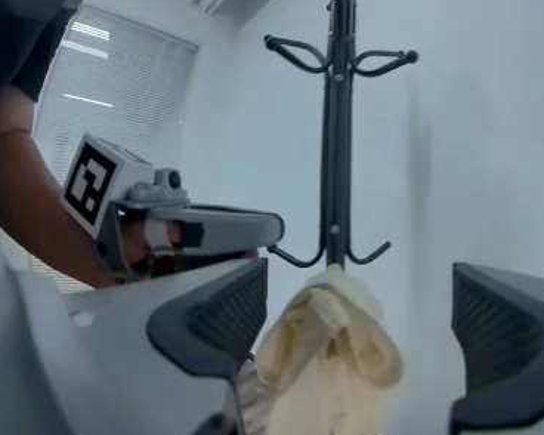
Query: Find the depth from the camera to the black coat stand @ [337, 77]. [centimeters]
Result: 30.2
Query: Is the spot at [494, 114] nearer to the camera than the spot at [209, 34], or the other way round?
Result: spot at [494, 114]
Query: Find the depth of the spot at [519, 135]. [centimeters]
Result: 28.9
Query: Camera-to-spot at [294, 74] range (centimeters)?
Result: 101.2
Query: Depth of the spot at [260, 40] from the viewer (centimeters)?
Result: 134.8
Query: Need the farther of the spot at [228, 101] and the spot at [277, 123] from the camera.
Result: spot at [228, 101]
